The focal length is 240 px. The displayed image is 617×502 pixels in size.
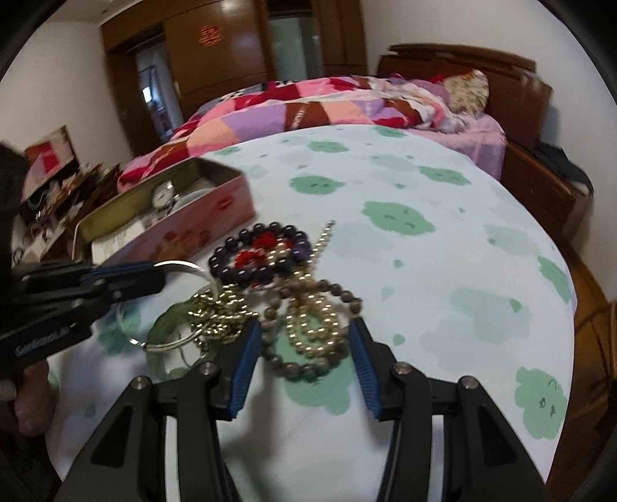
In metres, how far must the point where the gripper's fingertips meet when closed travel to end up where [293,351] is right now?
0.017

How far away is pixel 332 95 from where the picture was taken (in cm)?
92.2

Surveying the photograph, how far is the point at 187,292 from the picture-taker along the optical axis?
0.582 feet

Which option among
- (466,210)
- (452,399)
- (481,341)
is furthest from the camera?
(466,210)

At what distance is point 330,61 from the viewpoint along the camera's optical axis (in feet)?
7.475

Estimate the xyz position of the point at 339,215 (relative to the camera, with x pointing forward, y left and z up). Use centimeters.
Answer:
(22.1, -3.6, 4.6)

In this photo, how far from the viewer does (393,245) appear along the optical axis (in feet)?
0.599

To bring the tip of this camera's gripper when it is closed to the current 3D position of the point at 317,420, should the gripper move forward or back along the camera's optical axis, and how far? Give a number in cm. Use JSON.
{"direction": "back", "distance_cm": 2.7}

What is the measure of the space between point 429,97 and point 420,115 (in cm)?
20.7

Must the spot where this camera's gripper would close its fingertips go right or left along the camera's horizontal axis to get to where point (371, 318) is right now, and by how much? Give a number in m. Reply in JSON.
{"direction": "right", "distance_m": 0.043}

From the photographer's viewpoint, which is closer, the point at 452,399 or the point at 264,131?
the point at 452,399

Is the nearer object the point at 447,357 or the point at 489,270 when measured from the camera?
the point at 447,357

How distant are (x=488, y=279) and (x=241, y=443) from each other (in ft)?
0.651

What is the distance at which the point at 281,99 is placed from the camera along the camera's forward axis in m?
0.942

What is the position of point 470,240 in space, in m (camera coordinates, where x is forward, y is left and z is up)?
(0.171, -0.151, 0.021)

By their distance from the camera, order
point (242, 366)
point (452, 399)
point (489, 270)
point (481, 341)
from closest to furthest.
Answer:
point (452, 399), point (242, 366), point (481, 341), point (489, 270)

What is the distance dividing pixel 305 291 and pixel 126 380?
0.146 m

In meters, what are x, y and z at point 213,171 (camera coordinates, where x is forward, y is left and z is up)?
(0.275, 0.115, 0.120)

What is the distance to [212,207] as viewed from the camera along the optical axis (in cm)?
20.1

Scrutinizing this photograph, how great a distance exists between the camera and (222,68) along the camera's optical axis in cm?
216.2

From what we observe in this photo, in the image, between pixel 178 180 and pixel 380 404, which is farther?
pixel 178 180

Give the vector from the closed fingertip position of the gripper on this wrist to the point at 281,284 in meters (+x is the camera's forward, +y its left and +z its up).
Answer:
(0.026, 0.015, 0.023)

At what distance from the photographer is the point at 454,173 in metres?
0.249

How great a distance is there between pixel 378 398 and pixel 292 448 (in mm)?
62

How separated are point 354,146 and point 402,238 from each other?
0.725 feet

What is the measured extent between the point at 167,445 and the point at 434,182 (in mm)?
347

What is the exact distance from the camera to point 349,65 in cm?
238.1
